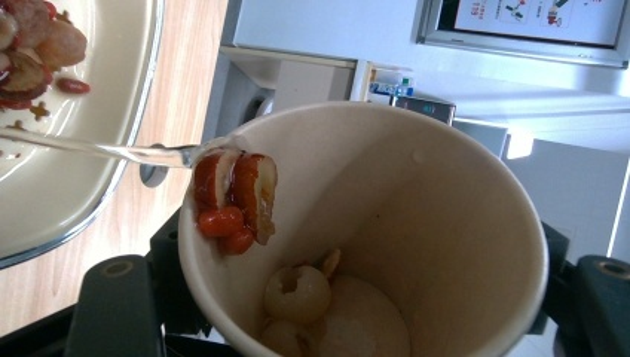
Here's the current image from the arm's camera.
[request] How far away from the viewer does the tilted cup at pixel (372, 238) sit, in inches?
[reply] 5.2 in
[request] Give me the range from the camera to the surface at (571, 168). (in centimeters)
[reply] 200.1 cm
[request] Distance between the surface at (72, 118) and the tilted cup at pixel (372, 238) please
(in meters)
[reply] 0.134 m
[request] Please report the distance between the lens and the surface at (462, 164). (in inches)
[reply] 3.5 in
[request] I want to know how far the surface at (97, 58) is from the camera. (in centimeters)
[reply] 13.7 cm
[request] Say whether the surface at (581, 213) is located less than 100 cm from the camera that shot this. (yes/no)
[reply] no
